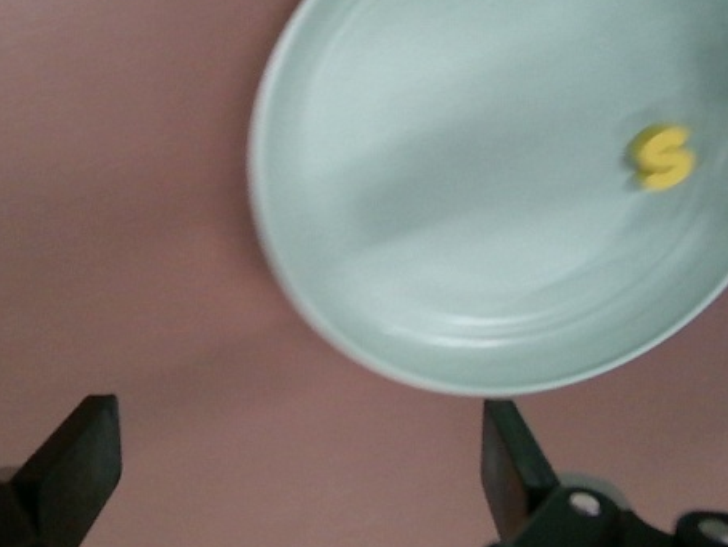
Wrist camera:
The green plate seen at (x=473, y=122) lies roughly 12.5 centimeters from the fingertips.
